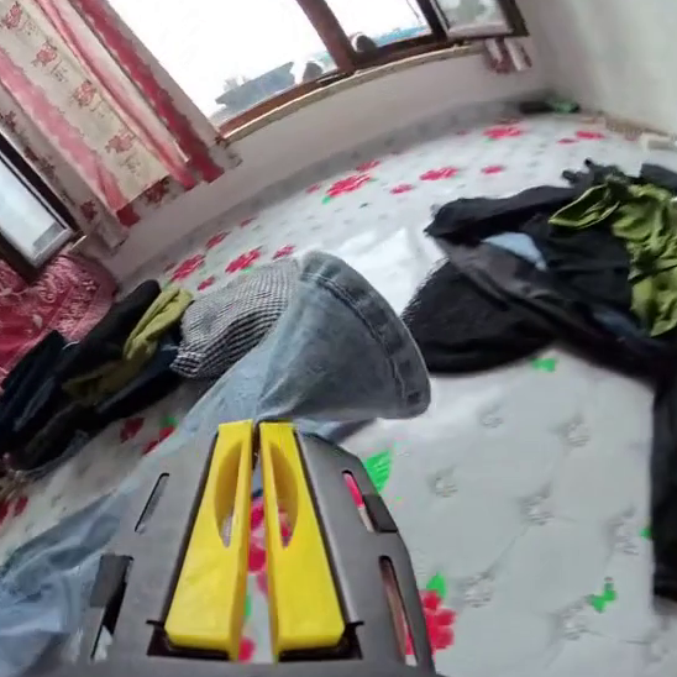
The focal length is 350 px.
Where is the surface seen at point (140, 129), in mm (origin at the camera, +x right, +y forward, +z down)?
(-814, 1334, -1037)

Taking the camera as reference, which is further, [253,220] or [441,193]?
[253,220]

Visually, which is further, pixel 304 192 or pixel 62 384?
pixel 304 192

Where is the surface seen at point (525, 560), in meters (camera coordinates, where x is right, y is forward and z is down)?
(0.214, 0.299, 0.210)

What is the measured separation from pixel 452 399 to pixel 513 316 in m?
0.168

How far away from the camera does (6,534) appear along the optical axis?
1.802ft

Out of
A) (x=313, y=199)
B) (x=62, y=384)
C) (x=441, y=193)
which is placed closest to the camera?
(x=62, y=384)

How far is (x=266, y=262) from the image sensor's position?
1099 mm

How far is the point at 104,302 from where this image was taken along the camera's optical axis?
5.051ft

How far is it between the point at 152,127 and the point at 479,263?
151.5 centimetres

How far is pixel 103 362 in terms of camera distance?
603mm

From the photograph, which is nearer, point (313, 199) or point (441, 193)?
point (441, 193)

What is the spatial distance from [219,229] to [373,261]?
1.031m

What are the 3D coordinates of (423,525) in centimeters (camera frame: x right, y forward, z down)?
(10.8, 36.2, 20.4)

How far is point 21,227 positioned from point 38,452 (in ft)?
4.630

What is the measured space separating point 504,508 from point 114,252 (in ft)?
6.541

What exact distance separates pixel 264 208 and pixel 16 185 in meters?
1.421

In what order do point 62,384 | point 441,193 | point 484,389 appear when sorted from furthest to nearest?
1. point 441,193
2. point 62,384
3. point 484,389

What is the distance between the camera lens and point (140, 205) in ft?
5.005

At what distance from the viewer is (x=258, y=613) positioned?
12.47 inches

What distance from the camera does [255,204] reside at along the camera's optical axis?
162.0 centimetres

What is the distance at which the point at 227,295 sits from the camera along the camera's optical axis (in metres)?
0.735

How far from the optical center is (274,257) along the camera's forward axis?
3.598ft
